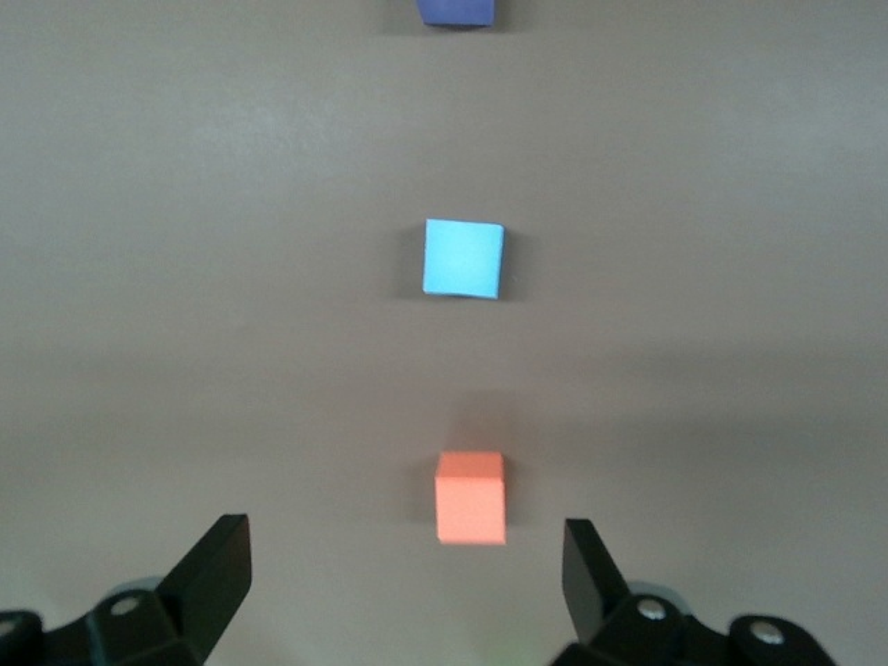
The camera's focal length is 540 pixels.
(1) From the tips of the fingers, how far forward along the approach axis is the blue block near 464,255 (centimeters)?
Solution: About 29.5 centimeters
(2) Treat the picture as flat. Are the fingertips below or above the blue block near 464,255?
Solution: Below
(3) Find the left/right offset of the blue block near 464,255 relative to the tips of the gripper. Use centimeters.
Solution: 2.7 centimeters to the right
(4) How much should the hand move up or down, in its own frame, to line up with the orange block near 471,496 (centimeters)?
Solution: 12.2 centimeters down
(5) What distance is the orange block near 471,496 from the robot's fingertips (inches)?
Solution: About 13.1 inches
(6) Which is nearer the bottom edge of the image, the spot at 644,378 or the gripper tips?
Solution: The gripper tips
